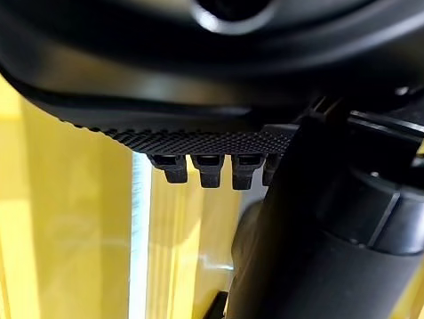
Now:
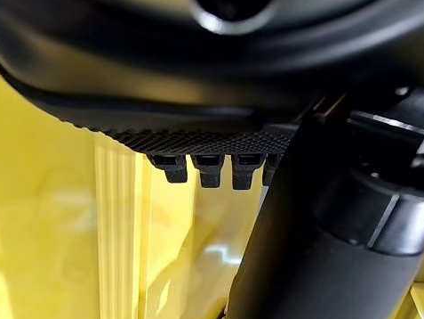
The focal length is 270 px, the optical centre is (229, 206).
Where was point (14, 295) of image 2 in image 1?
[43, 292]
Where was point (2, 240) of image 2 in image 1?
[37, 243]
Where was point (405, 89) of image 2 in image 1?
on the gripper
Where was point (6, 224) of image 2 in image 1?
[41, 230]
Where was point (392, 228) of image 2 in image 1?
on the gripper
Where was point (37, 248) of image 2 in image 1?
[61, 251]
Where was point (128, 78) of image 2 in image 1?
on the gripper
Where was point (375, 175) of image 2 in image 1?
on the gripper
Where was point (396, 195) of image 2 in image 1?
on the gripper
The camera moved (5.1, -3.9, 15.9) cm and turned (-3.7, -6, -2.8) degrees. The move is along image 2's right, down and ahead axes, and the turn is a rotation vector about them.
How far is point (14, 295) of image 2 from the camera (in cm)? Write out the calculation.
In image 1: (43, 292)
Lens distortion: small
Corrected for the turn = (43, 292) rotated by (3.7, 6, 2.8) degrees = (81, 261)
Parallax in x = 81 - 14 = 67 px
Pixels from centre = 81 - 229 = -148 px
Depth = (focal length × move right - pixels from centre × move ahead) / parallax = (270 × 5.1 - (-148) × 15.9) / 67 = (1377 - (-2353.2)) / 67 = 3730.2 / 67 = 55.7 cm
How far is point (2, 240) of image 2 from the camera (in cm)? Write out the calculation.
In image 1: (37, 243)
Lens distortion: small
Corrected for the turn = (37, 243) rotated by (3.7, 6, 2.8) degrees = (77, 215)
Parallax in x = 77 - 2 = 75 px
Pixels from centre = 77 - 229 = -152 px
Depth = (focal length × move right - pixels from centre × move ahead) / parallax = (270 × 5.1 - (-152) × 15.9) / 75 = (1377 - (-2416.8)) / 75 = 3793.8 / 75 = 50.6 cm
